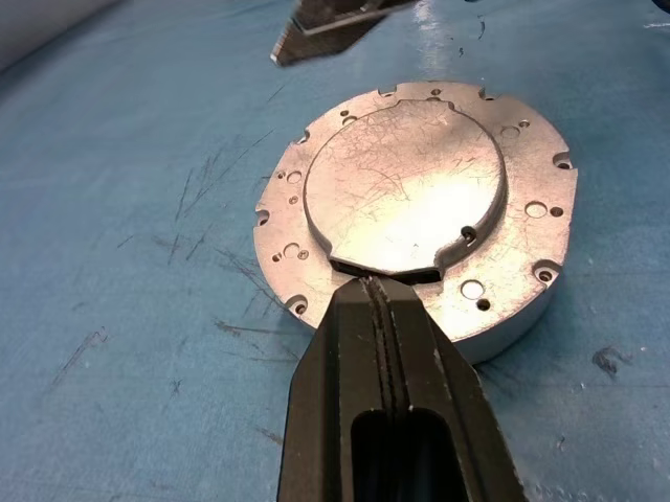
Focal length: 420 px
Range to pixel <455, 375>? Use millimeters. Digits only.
67

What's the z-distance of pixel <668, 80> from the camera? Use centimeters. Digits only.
18.6

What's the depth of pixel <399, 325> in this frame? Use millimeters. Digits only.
77

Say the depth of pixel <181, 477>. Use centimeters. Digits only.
11.9

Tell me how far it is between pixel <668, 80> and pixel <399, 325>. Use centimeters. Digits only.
20.2

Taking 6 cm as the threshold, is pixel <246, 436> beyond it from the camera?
Yep.

